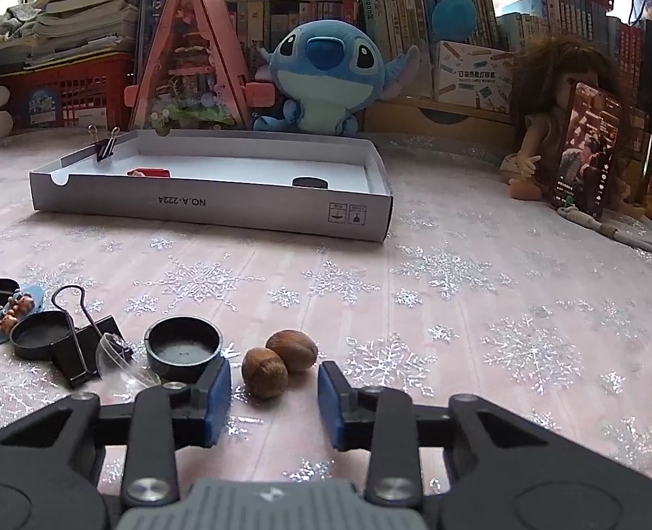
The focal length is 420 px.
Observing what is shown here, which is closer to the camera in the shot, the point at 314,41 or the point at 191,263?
the point at 191,263

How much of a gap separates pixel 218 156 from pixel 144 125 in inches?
5.45

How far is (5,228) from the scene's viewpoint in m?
0.275

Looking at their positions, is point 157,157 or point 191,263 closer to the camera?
point 191,263

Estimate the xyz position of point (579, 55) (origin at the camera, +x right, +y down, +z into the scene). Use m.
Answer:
(0.342, -0.269, 0.430)

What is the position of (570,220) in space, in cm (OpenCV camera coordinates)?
(28.8, -5.1, 43.2)

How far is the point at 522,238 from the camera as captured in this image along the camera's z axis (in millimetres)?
357

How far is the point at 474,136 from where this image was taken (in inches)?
23.38

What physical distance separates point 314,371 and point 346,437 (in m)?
0.088

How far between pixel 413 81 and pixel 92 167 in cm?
46.4

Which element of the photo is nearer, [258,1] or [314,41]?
[314,41]

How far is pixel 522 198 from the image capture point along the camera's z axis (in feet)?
1.575

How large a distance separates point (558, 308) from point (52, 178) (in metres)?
0.396

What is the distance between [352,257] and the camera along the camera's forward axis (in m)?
0.287

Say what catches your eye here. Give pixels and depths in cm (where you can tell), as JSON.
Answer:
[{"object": "black disc", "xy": [309, 182]}, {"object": "doll", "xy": [556, 120], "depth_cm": 48.3}, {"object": "black binder clip", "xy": [82, 339], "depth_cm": 15.8}, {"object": "pink triangular toy house", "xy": [187, 59], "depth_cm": 50.6}, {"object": "blue plush creature", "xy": [324, 76], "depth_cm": 48.3}, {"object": "shallow white box tray", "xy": [222, 203], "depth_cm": 29.9}]

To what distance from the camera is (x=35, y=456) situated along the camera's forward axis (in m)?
0.053

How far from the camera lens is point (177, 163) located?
1.536 ft

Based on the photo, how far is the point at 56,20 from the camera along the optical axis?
20.74 inches
